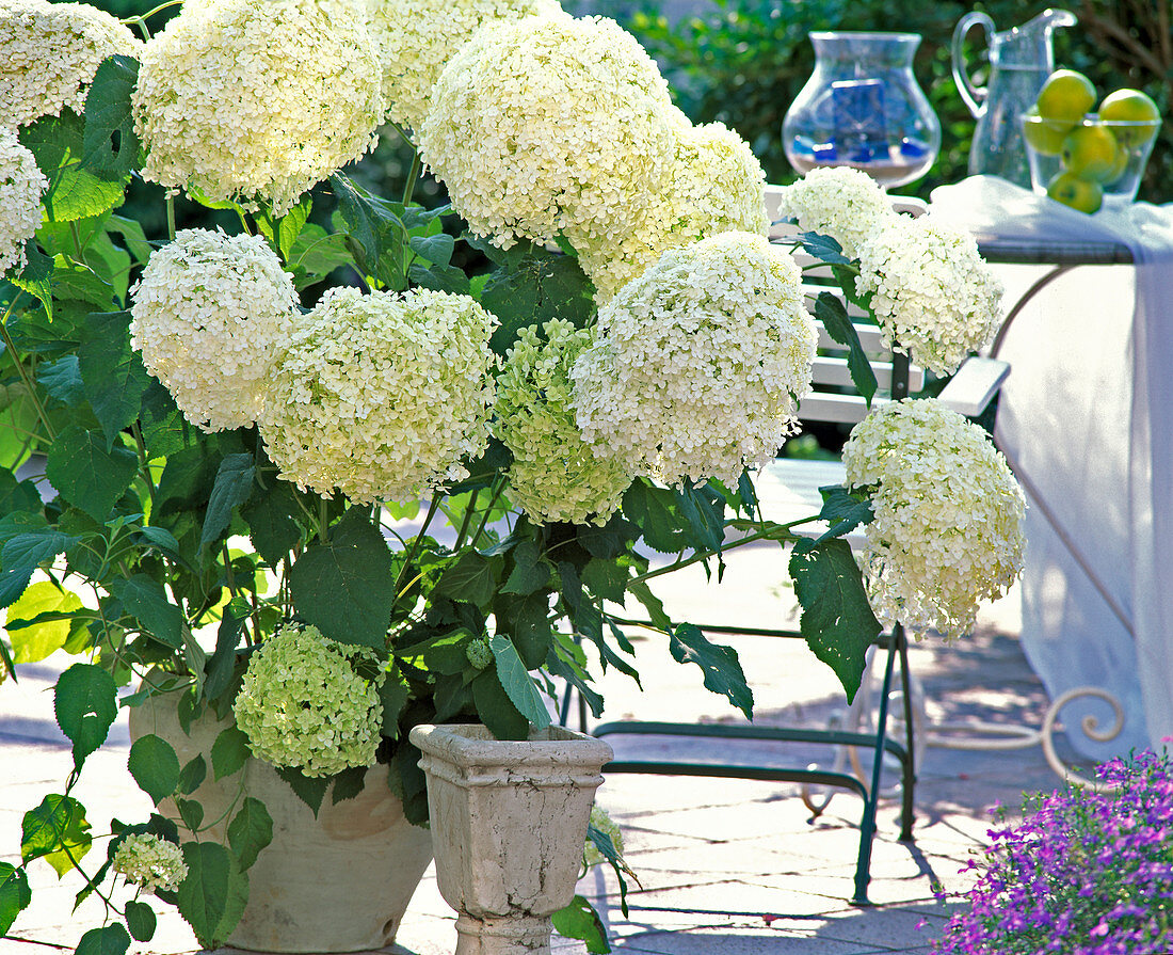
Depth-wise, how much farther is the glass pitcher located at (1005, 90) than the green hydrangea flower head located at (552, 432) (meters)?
1.5 metres.
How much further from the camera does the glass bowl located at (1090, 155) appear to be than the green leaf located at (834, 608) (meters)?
1.3 metres.
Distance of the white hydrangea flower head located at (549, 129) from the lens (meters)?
1.7 metres.
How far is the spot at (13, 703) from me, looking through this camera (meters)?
3.2 metres.
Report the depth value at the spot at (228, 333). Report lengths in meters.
1.7 metres.
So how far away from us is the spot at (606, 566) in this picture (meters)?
1.9 metres.
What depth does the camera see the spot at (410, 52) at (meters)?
1.9 metres.
